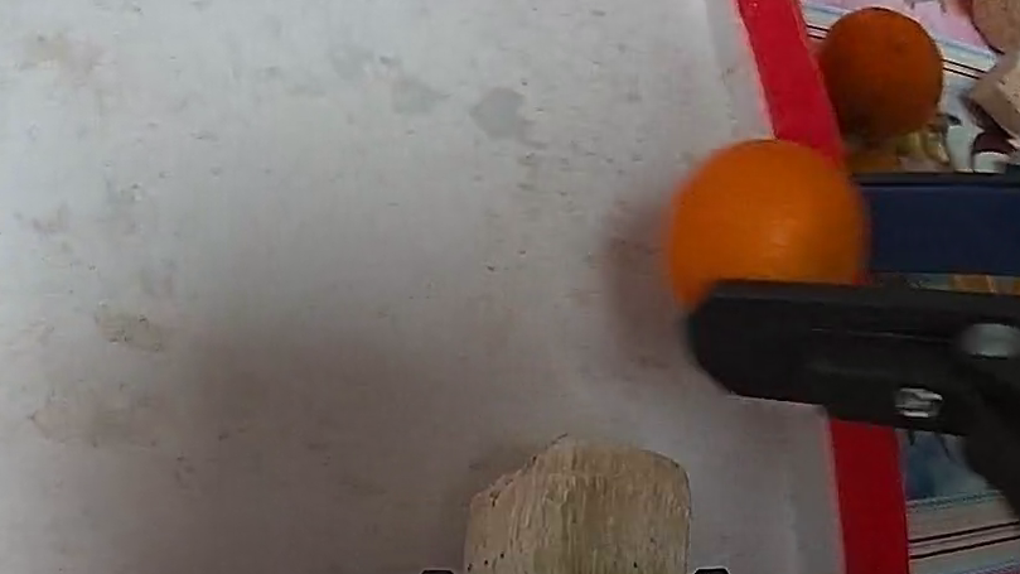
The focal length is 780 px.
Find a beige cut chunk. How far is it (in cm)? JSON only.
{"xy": [571, 545], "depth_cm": 10.5}
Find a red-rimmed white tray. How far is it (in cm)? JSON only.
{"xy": [298, 38], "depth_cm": 14.8}
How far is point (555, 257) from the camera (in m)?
0.155
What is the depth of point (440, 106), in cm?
15.5
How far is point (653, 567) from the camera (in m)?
0.109
